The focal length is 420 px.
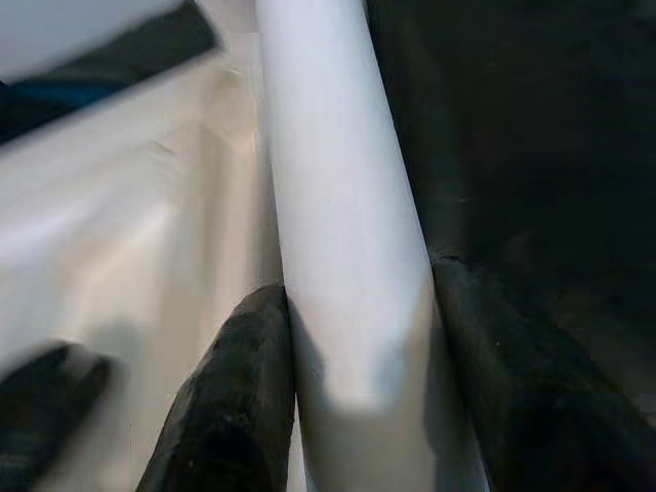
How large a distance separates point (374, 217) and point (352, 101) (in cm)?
3.8

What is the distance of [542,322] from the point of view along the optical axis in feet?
0.217

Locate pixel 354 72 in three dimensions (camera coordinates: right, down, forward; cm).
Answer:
(0.7, -4.8, 11.9)

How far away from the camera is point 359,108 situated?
0.365 feet

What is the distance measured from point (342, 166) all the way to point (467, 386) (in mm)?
55

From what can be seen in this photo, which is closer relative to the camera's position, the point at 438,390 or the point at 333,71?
the point at 438,390

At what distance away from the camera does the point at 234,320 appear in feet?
0.255

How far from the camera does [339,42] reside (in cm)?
12.3

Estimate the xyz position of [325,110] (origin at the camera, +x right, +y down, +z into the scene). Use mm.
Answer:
(-1, -35, 110)

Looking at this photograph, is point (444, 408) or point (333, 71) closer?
point (444, 408)

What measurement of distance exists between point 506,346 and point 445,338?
0.069 ft

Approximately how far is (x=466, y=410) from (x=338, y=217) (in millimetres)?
46

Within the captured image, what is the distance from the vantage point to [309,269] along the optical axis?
90mm

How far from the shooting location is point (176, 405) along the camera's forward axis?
0.064 m

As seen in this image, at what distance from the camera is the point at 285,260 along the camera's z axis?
9.8 centimetres

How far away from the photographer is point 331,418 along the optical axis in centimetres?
7.7

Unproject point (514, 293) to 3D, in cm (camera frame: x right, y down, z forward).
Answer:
(3.3, 0.9, 7.3)

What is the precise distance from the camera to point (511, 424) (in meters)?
0.060

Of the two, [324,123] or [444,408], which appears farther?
[324,123]

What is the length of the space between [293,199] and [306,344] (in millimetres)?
35

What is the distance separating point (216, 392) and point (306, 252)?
0.038 m
